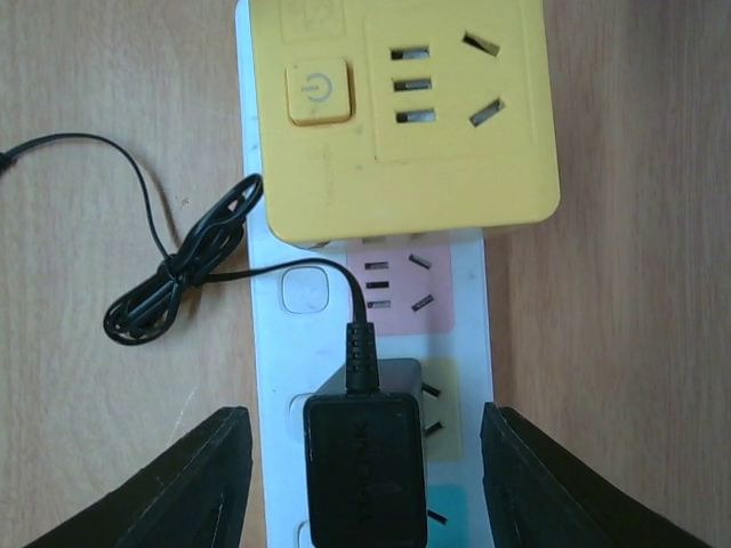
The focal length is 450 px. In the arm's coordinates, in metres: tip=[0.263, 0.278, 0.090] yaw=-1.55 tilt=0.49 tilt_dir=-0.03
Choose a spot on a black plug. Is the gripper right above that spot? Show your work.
Black plug: pixel (366, 468)
Where the gripper would land: (364, 427)
Offset right in the picture: about 0.001 m
Offset up in the picture: about -0.009 m
Picture right, in the arm's axes = (cos(yaw), sin(yaw)) = (cos(-1.55), sin(-1.55)) = (0.021, -1.000)
Picture up, in the arm's axes = (-sin(yaw), cos(yaw)) = (1.000, 0.021)
Move = offset right * picture right + offset up * picture up = 0.001 * (0.021, -1.000) + (-0.009) * (1.000, 0.021) = (-0.009, -0.001) m
Goal = tip + move = (0.263, 0.278) + (-0.009, -0.001) = (0.254, 0.277) m
Distance to move = sqrt((-0.009)^2 + (-0.001)^2) = 0.009 m
Lined up (within 0.02 m)? 0.009 < 0.02, so yes
